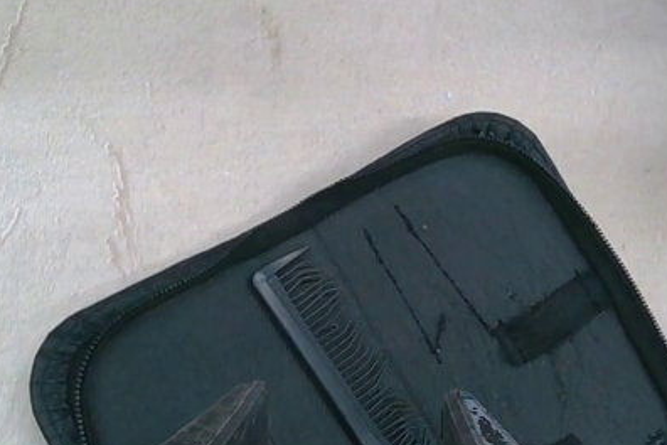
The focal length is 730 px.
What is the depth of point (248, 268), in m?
0.243
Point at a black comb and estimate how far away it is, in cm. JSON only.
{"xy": [304, 295], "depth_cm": 24.7}
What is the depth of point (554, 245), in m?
0.290
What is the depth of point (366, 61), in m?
0.286
